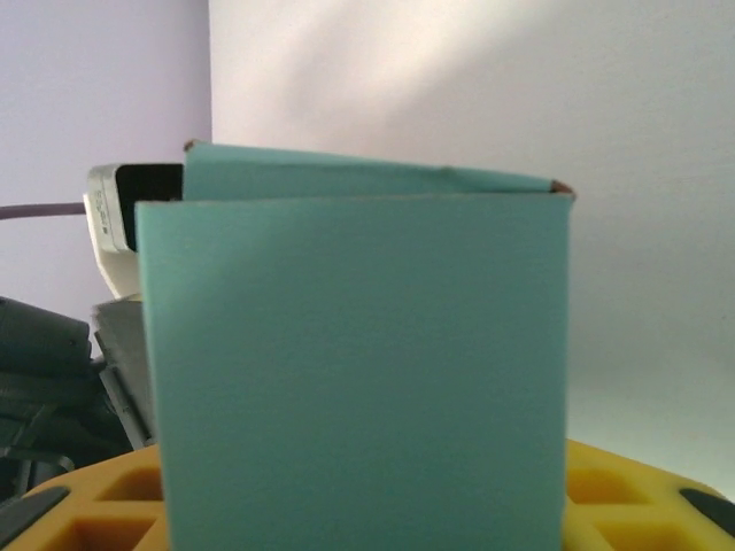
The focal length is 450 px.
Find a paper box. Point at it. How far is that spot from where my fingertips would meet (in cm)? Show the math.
Where the fingertips would meet: pixel (374, 445), depth ≈ 9.4 cm
Paper box: pixel (356, 367), depth ≈ 5.3 cm
Forward = object depth - fingertip depth = 5.3 - 9.4 = -4.1 cm
Right of the fingertips ≈ -0.3 cm
Down from the fingertips ≈ -2.5 cm
Total distance = √(forward² + right² + down²) = √((-4.1)² + (-0.3)² + (-2.5)²) = 4.8 cm
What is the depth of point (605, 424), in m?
0.136
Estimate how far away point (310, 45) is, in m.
0.311
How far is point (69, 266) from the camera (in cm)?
60.8
